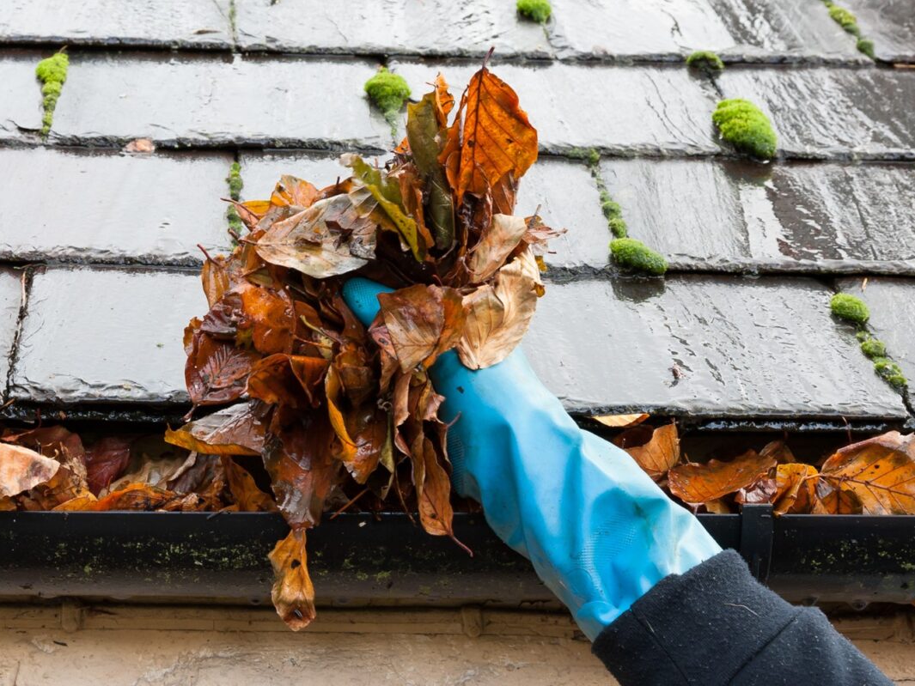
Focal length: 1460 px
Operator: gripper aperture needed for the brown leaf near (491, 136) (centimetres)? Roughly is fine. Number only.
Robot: 5
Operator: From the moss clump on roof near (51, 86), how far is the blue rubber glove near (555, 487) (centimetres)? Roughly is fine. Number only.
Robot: 60
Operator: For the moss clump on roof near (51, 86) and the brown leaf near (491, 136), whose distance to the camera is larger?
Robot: moss clump on roof
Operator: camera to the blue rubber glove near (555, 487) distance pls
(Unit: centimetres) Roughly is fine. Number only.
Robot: 90
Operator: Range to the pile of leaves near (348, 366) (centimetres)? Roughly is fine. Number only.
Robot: 88
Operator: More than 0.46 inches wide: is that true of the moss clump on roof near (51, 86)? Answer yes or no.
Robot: Yes
